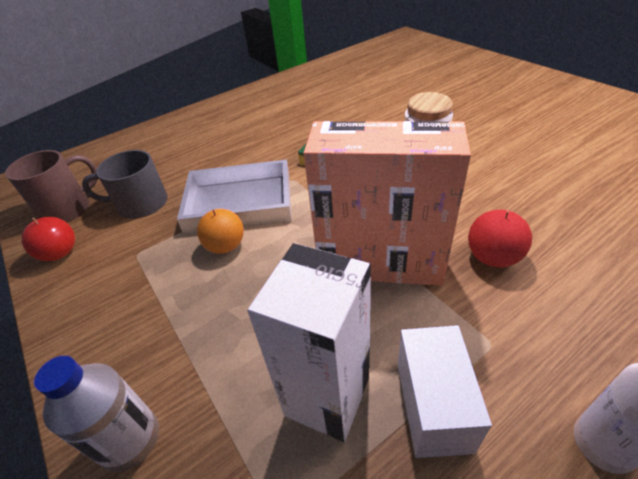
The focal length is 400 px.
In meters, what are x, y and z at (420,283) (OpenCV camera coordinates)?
(0.130, 0.055, 0.513)

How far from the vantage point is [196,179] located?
694mm

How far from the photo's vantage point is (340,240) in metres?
0.480

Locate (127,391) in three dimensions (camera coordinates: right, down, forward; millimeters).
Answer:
(-171, 136, 361)

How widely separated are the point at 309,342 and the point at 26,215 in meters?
0.654

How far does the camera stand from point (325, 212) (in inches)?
17.82

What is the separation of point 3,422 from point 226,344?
1.058m

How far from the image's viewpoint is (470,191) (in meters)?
0.640

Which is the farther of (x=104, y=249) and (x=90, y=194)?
(x=90, y=194)

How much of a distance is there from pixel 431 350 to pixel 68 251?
1.744 feet

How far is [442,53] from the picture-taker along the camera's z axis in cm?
104.6

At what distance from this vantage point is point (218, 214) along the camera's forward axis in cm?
55.5

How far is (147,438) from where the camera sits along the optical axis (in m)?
0.388

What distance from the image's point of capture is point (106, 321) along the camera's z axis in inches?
20.28

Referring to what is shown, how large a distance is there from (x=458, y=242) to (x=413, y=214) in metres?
0.162

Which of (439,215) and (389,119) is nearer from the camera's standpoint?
(439,215)

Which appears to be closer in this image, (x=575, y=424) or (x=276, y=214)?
(x=575, y=424)
